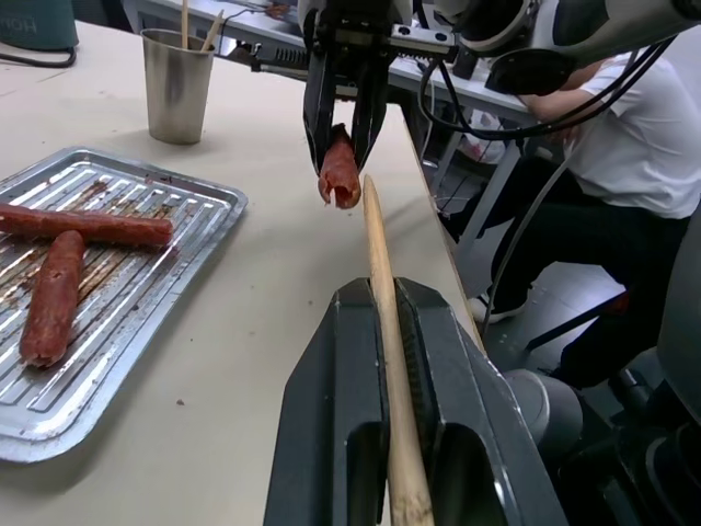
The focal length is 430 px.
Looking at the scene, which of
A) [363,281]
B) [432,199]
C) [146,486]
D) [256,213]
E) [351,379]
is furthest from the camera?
[432,199]

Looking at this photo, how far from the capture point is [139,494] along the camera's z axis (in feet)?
0.515

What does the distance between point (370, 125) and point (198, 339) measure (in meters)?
0.143

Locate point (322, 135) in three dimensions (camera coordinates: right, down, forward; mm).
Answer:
(-11, -66, 219)

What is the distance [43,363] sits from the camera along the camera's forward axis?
181 mm

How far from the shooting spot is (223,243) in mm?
296

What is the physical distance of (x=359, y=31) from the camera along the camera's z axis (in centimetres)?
22.4

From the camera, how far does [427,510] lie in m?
0.060

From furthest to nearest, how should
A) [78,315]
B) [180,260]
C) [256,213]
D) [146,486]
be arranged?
[256,213] → [180,260] → [78,315] → [146,486]

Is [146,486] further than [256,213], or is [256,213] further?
[256,213]

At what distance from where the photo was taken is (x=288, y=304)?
26.1cm

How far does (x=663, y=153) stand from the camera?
123.2cm

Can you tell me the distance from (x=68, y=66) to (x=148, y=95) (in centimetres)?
19.9

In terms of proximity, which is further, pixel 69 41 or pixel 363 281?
pixel 69 41

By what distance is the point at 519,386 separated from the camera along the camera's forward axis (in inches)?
16.41

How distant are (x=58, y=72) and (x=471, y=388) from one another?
0.591 metres

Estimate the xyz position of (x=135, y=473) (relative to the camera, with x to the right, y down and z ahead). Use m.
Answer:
(-0.078, 0.078, 0.162)

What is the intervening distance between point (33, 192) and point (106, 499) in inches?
8.65

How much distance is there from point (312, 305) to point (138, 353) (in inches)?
4.06

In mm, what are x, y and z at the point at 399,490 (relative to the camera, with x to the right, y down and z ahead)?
(8, 32, 61)

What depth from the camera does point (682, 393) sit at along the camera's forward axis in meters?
0.268

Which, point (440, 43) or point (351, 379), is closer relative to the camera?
point (351, 379)

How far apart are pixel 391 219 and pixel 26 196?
267 millimetres
